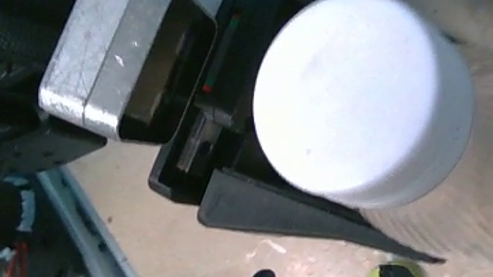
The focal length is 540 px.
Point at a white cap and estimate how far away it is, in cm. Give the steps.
Position in the image: (363, 103)
Endpoints: (261, 65), (469, 134)
Apparent size = √((469 − 261)² + (134 − 65)²) = 219 px
Real size ≈ 4.3 cm
Depth = focal length × real size / apparent size = 540 × 4.3 / 219 = 10.6 cm
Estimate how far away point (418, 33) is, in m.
0.095
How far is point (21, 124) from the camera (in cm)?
25.2
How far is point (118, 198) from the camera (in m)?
0.422
